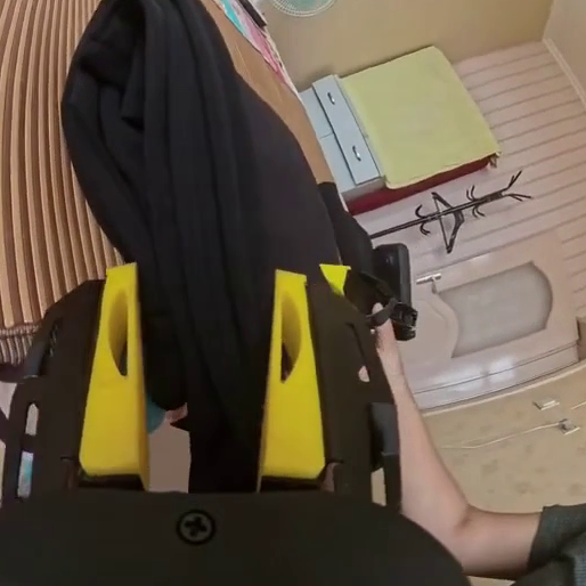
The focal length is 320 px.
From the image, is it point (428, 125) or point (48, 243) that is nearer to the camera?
point (48, 243)

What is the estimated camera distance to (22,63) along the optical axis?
0.129 metres

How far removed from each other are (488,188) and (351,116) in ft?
4.088

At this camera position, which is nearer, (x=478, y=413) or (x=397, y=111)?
(x=478, y=413)

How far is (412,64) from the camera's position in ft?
7.014

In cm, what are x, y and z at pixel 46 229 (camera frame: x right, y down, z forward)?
(-13.3, -3.4, 13.8)

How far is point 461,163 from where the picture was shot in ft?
7.094

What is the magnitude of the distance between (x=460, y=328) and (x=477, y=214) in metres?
0.927

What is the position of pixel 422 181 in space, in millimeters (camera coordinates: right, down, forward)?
(1024, -818, 2338)

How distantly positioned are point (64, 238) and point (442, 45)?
10.242 feet

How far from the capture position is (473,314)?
8.412 feet

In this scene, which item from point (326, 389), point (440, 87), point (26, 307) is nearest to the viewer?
point (326, 389)

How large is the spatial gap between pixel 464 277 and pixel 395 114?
138.6 centimetres

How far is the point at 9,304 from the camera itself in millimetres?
110

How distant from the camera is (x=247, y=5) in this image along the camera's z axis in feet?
3.687

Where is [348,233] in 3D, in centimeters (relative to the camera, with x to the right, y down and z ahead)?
(18.8, -19.5, 107.1)

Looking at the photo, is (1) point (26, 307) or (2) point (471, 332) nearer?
(1) point (26, 307)

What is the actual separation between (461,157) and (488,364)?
1655 mm

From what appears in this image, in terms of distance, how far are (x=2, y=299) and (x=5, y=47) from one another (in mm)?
181

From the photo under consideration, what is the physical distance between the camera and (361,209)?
8.693 ft

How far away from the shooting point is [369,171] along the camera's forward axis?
2213 mm

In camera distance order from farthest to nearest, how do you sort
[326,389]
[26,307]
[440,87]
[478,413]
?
[440,87], [478,413], [26,307], [326,389]

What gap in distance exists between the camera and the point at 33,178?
0.440 ft
